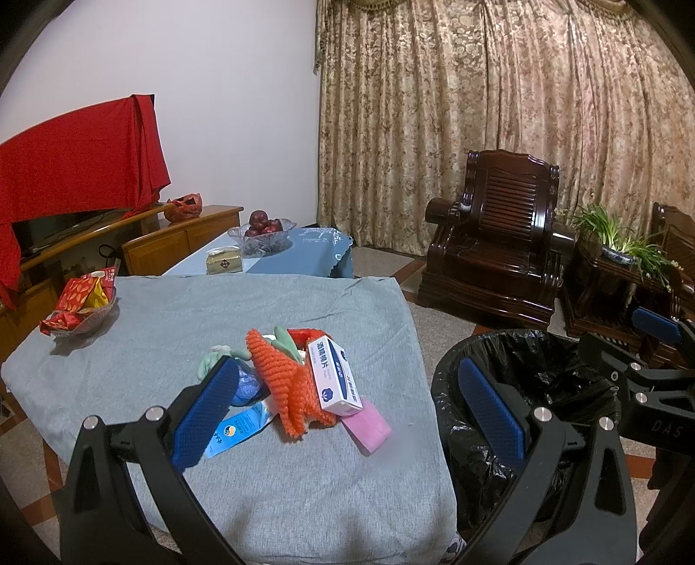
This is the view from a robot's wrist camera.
From the camera's viewpoint, the farther of the point at (378, 83) and the point at (499, 214) is the point at (378, 83).
The 3D distance between the point at (387, 155) and the point at (499, 214) comes to 1.13 meters.
Out of the point at (207, 279) and the point at (387, 155), closest to the camera is the point at (207, 279).
The point at (503, 95) is more remote from the camera than the point at (272, 487) by 1.13 meters.
From the viewpoint of this photo, the point at (192, 227) is 1.33 meters away.
Measured point to point, the point at (272, 487) and the point at (192, 227) are 1.49 meters apart.
